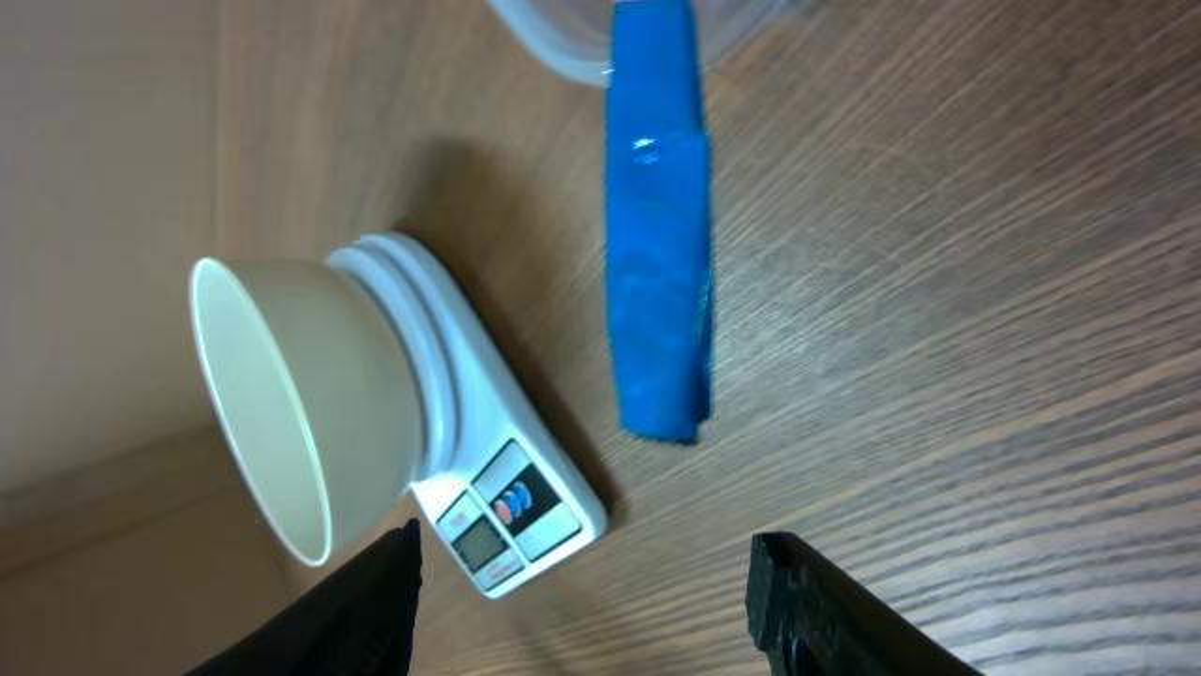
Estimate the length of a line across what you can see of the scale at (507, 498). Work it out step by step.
Actual span ≈ 20.2 cm
Opposite edges: (341, 250), (550, 566)
Span in pixels = sqrt((550 - 341)^2 + (566 - 250)^2) = 379 px
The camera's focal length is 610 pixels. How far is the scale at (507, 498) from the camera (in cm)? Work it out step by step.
Depth = focal length * actual span / span in pixels = 610 * 20.2 / 379 = 32.5 cm
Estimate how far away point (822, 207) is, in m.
0.179
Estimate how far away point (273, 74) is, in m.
0.424
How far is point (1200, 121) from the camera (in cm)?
12.1
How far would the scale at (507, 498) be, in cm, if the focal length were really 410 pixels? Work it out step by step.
Depth = focal length * actual span / span in pixels = 410 * 20.2 / 379 = 21.9 cm
